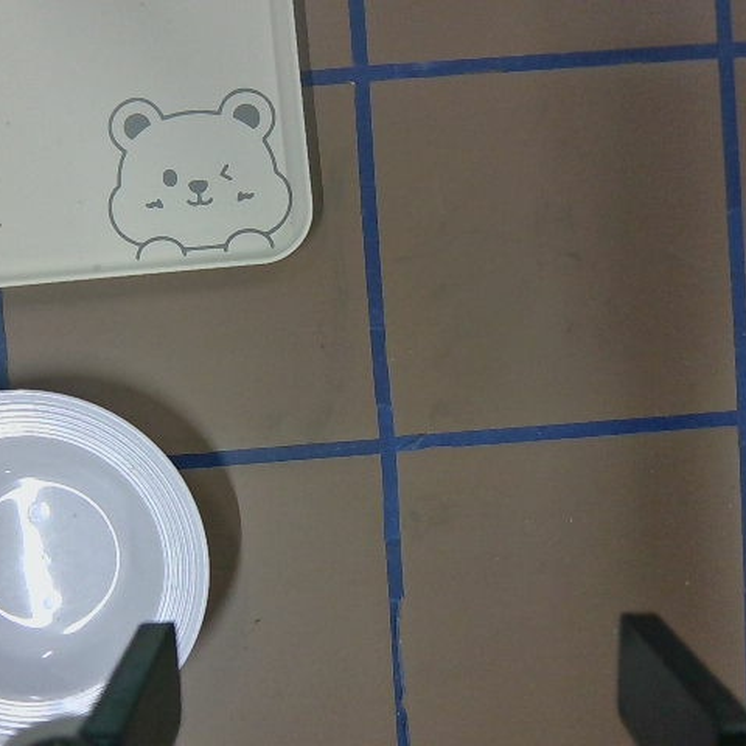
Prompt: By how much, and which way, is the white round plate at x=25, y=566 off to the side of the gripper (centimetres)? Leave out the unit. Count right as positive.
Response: -22

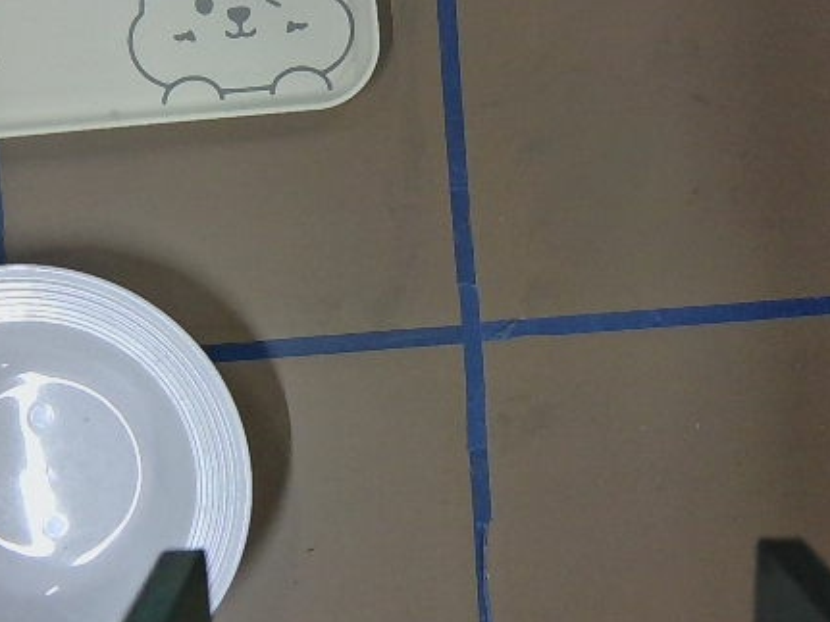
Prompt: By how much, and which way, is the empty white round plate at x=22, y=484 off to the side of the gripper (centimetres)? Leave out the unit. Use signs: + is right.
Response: -22

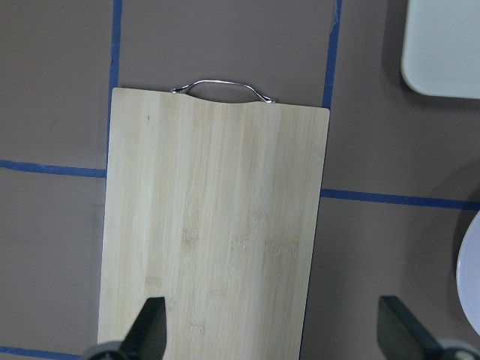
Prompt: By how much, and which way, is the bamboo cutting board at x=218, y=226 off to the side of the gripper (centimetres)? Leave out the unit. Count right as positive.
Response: -4

